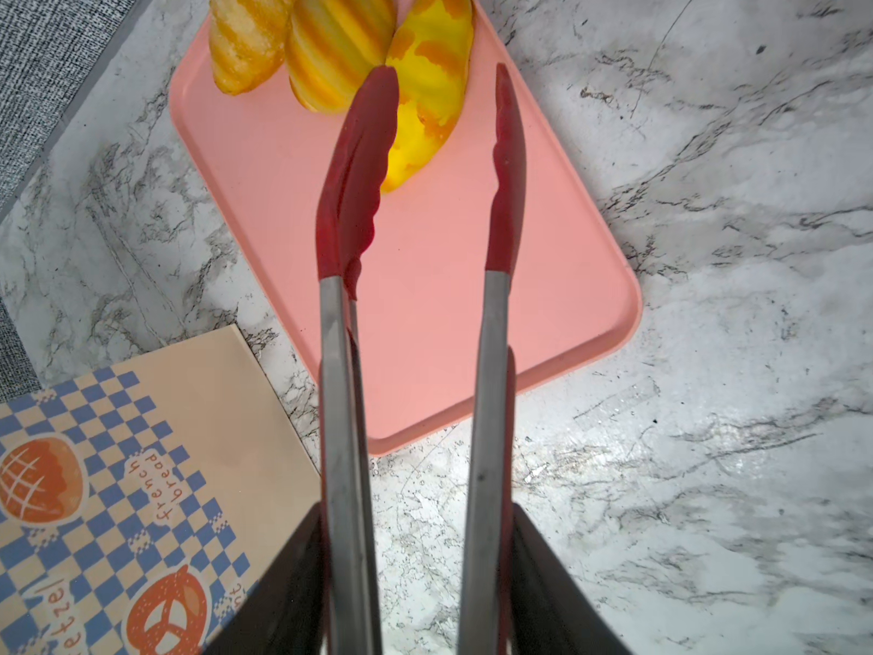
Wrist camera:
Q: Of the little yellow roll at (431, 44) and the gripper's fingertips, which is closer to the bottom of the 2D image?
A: the gripper's fingertips
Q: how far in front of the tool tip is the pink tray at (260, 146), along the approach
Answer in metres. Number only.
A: 0.294
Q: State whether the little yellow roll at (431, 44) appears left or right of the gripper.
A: right
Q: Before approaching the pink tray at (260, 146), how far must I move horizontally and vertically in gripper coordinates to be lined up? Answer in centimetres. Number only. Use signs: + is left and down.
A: (+13.6, -6.6)
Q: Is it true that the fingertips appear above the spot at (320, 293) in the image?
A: no
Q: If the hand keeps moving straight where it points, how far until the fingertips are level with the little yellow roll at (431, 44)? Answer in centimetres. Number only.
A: 20.1
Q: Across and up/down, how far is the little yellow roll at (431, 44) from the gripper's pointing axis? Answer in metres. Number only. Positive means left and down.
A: (-0.011, -0.124)
